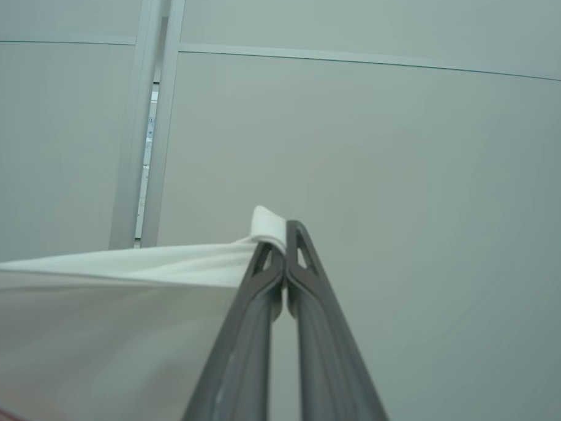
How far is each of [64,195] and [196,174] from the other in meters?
0.234

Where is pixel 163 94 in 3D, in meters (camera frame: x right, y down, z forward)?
(-0.203, -0.201, 0.514)

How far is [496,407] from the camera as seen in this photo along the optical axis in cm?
56.6

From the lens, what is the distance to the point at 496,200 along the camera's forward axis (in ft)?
1.865

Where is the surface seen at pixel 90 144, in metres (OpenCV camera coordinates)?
(-0.329, -0.115, 0.511)

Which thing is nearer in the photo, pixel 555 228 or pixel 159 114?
pixel 159 114

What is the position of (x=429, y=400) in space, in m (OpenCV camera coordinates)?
(0.278, 0.355, 0.563)

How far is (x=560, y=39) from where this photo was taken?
565 millimetres

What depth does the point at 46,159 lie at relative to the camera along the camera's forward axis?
511mm

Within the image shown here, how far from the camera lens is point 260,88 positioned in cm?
55.7

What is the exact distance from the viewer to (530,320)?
0.569 metres

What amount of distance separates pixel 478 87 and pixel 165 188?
602mm

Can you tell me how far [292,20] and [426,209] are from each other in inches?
16.99

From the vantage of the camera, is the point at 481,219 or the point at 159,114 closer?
the point at 159,114

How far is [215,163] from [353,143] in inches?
10.24

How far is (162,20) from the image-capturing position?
0.520 m

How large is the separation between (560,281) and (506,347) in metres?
0.163

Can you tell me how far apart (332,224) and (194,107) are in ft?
1.071

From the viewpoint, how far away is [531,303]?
1.864 feet

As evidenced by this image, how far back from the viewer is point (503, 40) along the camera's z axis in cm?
57.8
